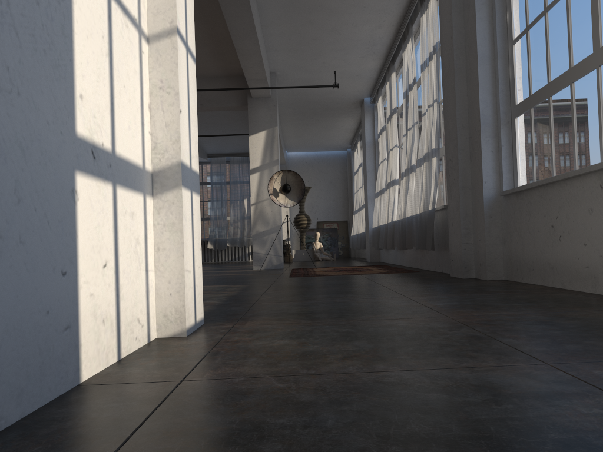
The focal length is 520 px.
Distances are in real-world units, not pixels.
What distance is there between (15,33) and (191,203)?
4.37 feet

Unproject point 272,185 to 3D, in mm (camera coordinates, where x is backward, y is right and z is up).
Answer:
(-9996, -985, 1003)

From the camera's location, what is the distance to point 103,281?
1771 mm

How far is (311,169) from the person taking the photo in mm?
19472

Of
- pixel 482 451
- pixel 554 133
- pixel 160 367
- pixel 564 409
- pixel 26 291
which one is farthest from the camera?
pixel 554 133

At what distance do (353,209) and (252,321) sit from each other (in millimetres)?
16260

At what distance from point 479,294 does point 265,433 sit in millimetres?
2976

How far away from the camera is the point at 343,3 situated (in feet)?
25.1

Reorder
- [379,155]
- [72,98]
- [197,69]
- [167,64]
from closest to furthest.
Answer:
[72,98], [167,64], [197,69], [379,155]

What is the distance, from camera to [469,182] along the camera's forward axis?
5.56 metres

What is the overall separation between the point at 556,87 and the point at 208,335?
11.3 feet

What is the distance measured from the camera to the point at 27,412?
1.27m

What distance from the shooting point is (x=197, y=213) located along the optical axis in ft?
8.88

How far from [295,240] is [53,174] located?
1796 centimetres

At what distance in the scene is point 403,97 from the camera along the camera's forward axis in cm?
882

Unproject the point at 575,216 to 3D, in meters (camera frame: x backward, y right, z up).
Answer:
(-3.78, 1.82, 0.15)

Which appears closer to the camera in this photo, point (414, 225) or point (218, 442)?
point (218, 442)

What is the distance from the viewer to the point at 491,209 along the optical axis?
17.0 ft

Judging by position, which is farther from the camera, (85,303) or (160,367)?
(160,367)

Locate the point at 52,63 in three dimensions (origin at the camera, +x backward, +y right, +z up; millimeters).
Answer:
(-1458, -758, 485)

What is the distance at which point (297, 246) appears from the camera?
1939 cm

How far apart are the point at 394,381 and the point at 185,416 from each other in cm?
57
